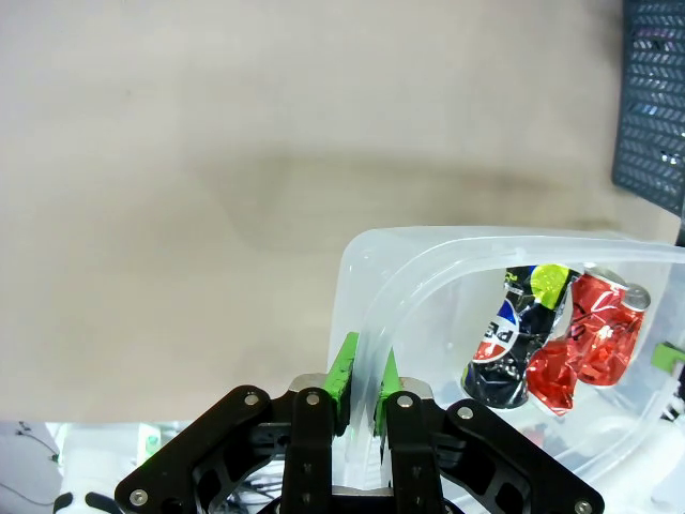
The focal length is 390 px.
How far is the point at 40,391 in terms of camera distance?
0.316m

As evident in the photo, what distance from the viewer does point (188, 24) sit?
0.244m

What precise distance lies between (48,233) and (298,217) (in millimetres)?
227

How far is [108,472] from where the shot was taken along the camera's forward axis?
16.11 inches

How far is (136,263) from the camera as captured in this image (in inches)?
12.03

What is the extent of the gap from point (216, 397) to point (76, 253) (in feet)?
0.683

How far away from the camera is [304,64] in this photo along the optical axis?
285mm

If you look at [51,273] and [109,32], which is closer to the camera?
[109,32]

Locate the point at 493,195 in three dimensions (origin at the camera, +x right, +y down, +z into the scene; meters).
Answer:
(0.164, -0.072, 0.394)

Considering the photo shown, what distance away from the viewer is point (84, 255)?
28.6cm

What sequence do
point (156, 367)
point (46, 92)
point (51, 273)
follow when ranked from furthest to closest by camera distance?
1. point (156, 367)
2. point (51, 273)
3. point (46, 92)

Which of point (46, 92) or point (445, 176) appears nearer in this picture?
point (46, 92)

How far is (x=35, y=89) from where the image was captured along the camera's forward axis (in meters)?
0.219

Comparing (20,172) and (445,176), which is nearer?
(20,172)

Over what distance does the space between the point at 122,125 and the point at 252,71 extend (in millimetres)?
112

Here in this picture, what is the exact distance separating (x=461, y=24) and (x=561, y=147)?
0.197m

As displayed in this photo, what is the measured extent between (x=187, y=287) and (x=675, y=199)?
535mm

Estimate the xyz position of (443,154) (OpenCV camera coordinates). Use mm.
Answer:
(98, -104, 356)

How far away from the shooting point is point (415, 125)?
1.100 feet

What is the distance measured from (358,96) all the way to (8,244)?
0.342 m

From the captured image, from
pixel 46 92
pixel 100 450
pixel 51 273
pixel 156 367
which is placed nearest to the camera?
pixel 46 92

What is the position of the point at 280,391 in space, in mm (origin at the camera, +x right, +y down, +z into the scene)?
(-68, 142, 409)

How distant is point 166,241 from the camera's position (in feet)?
1.008
